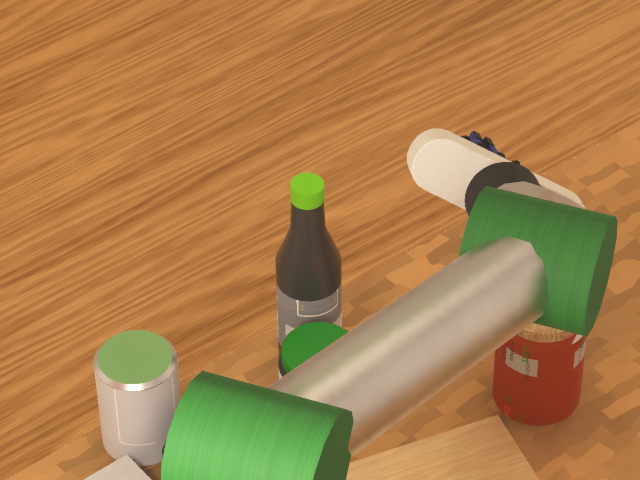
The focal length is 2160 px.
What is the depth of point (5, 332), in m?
2.934
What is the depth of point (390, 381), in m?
1.401
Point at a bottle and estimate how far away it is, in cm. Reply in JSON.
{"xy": [307, 262], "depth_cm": 192.9}
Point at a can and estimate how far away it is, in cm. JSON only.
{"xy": [136, 394], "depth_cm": 189.1}
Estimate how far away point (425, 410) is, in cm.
201.0
